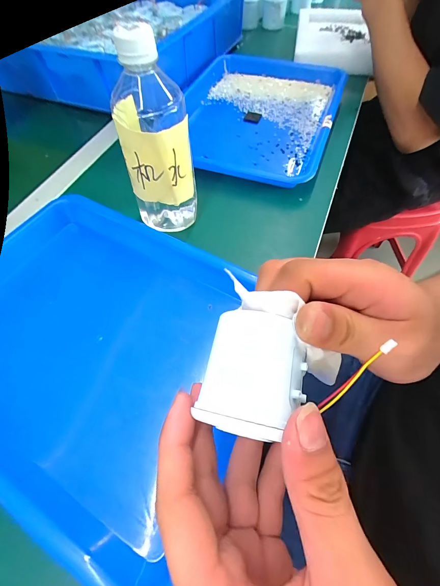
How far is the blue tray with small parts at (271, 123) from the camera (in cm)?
46.1
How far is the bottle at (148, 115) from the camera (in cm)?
28.4
